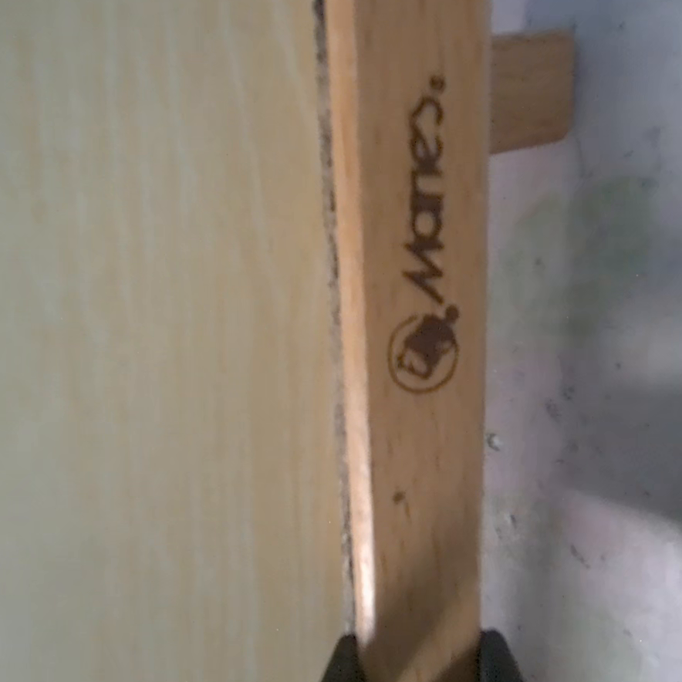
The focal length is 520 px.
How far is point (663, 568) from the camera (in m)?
0.108
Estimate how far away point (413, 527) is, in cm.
7.6
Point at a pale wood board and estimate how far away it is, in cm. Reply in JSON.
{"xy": [424, 517], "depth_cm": 7.6}
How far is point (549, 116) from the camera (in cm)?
10.4
